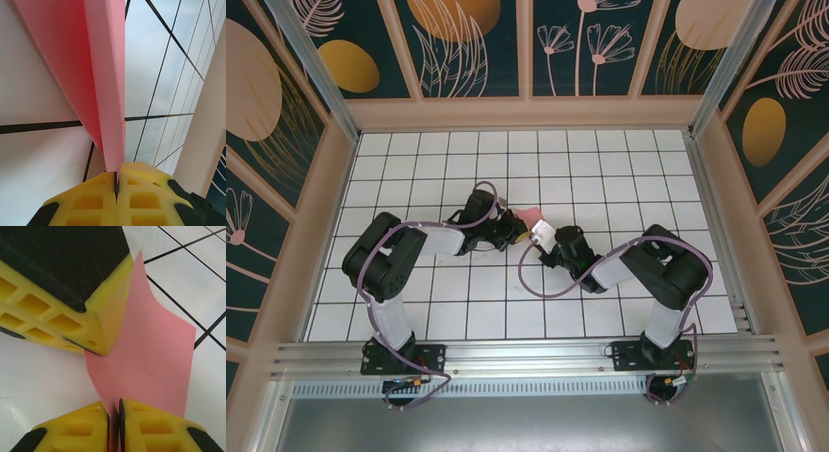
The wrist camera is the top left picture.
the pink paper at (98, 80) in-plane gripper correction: Left by 1 cm / up by 4 cm.
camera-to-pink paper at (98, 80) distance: 10 cm.
